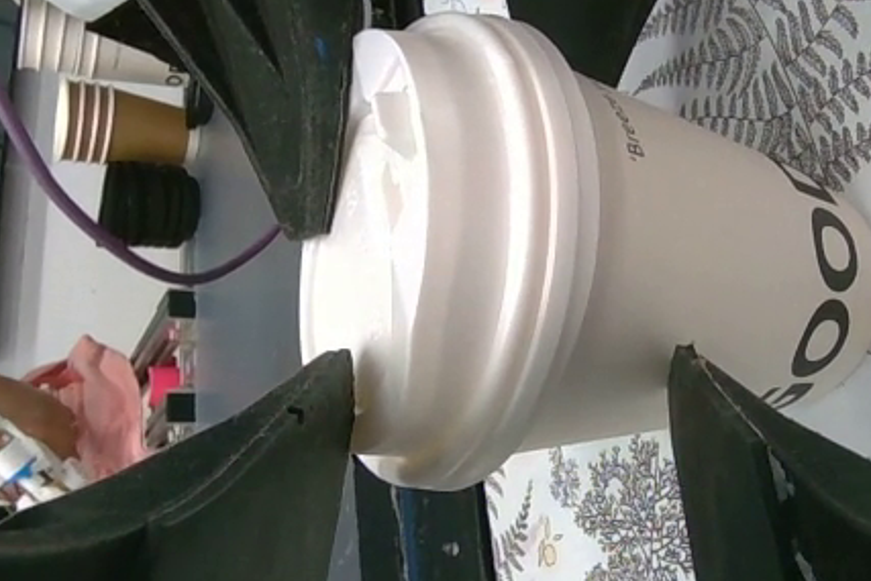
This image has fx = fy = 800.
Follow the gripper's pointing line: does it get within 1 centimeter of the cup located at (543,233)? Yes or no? no
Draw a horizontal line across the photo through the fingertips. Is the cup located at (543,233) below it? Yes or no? no
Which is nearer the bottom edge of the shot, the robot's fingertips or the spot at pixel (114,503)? the spot at pixel (114,503)
